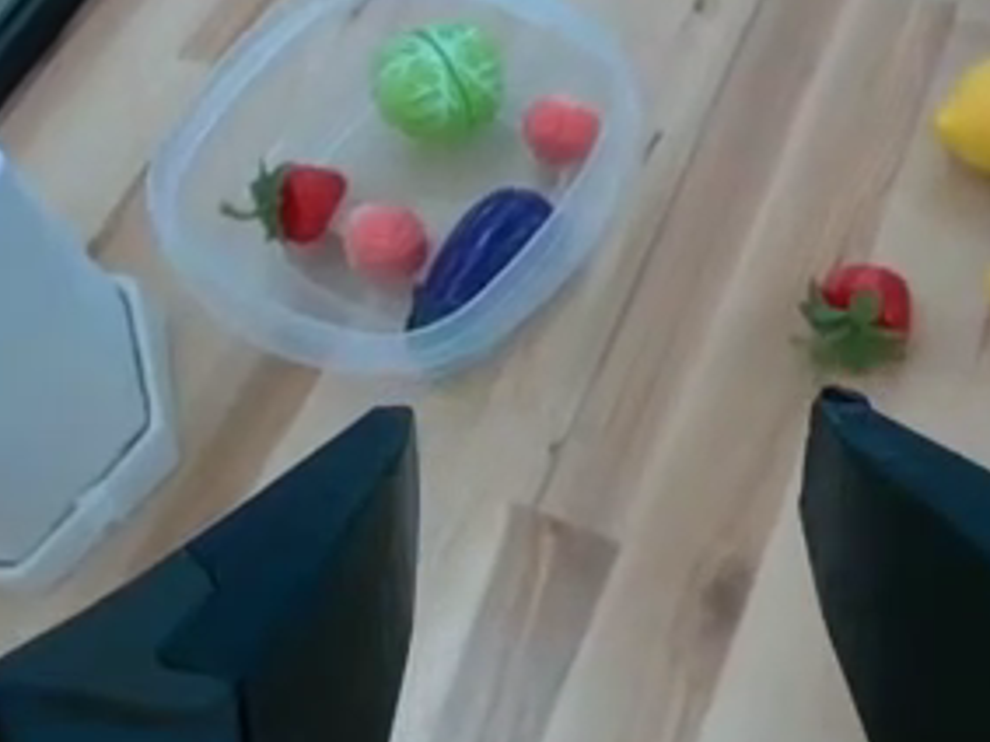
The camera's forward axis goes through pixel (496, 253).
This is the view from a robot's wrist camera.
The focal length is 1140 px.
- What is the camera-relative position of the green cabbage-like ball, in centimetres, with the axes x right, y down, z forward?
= [-2.4, -6.3, 43.6]
